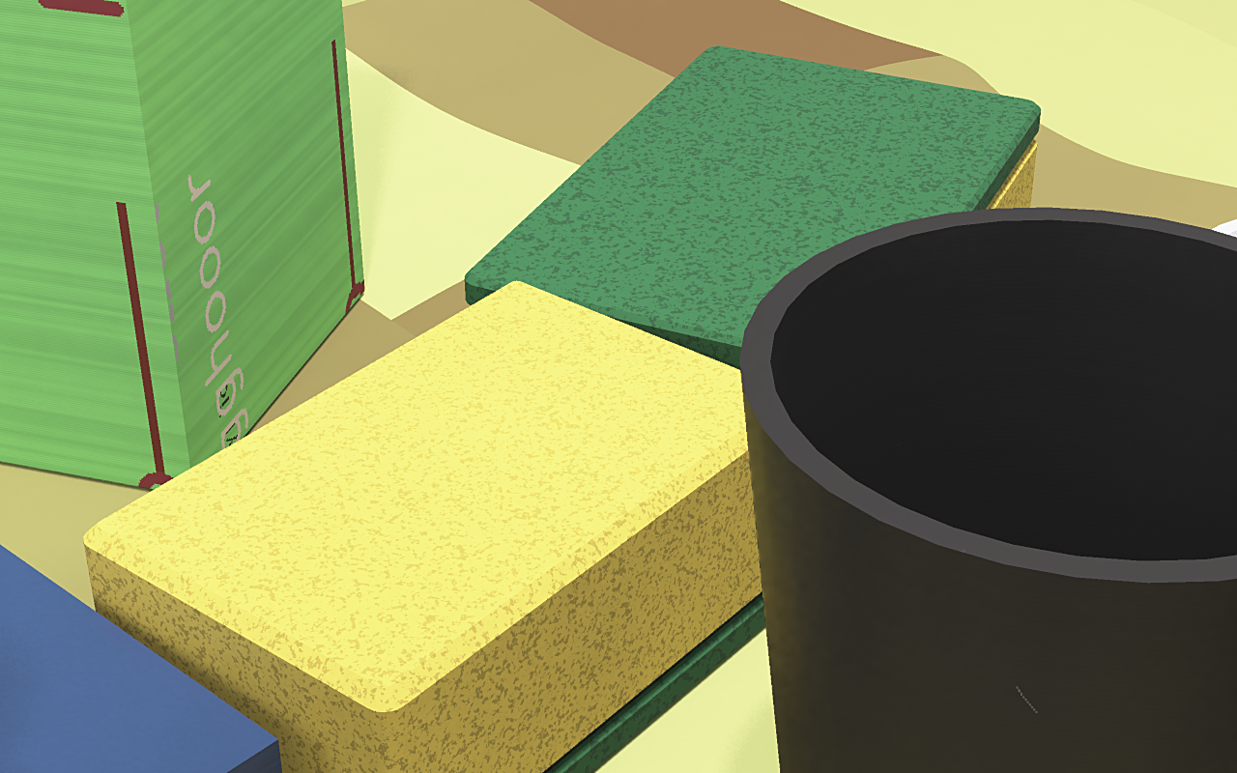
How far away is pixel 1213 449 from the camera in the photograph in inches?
9.10

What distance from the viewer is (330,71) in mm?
370

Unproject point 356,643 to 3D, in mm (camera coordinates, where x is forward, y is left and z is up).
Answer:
(253, 32, -31)

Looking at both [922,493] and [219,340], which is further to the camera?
[219,340]

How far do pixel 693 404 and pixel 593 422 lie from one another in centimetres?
1.5

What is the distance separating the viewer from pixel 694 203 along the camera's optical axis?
14.14 inches

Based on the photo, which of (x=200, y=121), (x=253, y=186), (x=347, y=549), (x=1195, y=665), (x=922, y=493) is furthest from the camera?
(x=253, y=186)

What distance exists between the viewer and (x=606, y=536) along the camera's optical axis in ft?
0.89

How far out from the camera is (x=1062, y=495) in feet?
0.80

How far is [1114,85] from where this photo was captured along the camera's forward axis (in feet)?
1.58

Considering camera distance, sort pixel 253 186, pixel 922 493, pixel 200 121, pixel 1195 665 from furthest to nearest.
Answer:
pixel 253 186 > pixel 200 121 > pixel 922 493 > pixel 1195 665

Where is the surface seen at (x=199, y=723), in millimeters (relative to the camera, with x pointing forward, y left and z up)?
(254, 51, -41)

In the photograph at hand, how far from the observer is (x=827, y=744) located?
0.21 m

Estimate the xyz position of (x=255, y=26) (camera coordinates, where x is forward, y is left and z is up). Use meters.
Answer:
(0.339, 0.059, 0.058)

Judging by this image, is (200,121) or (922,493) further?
(200,121)

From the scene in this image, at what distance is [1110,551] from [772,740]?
69mm

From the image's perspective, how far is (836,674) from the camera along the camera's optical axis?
0.20m

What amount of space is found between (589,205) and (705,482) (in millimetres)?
87

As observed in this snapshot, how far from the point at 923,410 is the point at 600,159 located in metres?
0.15

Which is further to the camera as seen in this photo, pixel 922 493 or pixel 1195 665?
pixel 922 493

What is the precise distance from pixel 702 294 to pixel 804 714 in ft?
0.44

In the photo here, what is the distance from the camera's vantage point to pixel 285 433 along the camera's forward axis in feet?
0.96

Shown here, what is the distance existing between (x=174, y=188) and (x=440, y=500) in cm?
7.6
